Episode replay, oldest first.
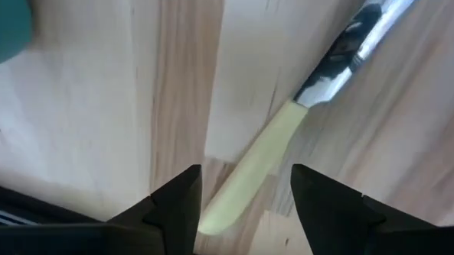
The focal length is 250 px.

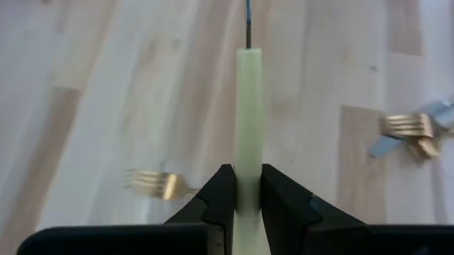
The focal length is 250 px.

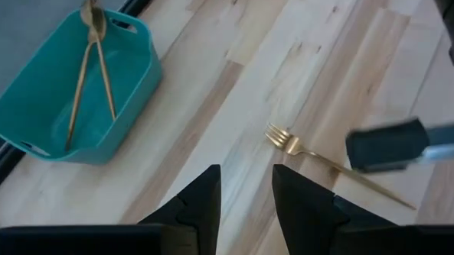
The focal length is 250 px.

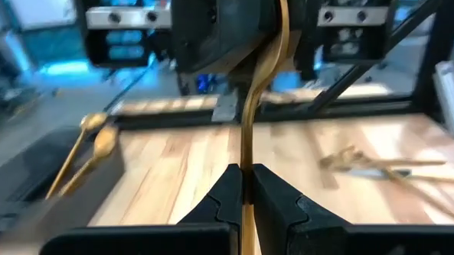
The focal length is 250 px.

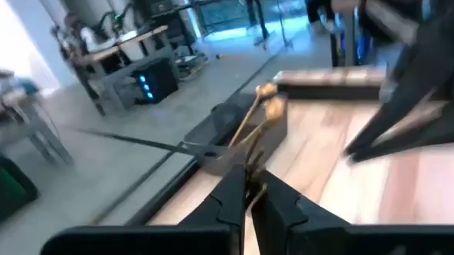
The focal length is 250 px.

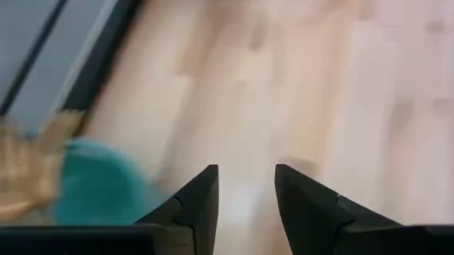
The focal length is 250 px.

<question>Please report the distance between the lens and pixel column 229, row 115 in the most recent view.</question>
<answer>8.8 in</answer>
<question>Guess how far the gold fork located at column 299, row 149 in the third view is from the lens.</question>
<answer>12.4 in</answer>
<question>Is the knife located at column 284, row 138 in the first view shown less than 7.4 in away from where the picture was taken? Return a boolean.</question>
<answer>true</answer>
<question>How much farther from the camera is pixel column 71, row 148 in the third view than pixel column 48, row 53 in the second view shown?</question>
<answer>3.6 in</answer>
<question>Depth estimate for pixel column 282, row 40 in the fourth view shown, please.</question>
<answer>3.3 in</answer>
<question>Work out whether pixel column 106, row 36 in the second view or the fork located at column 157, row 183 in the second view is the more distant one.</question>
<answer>pixel column 106, row 36 in the second view</answer>
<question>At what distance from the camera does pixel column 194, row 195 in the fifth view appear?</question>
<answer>17.8 in</answer>
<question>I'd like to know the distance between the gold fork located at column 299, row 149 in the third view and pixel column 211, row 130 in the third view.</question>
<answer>4.6 in</answer>
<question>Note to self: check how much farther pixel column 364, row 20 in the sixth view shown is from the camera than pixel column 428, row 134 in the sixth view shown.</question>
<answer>1.7 in</answer>
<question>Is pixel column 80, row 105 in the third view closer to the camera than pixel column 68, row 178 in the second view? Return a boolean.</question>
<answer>false</answer>
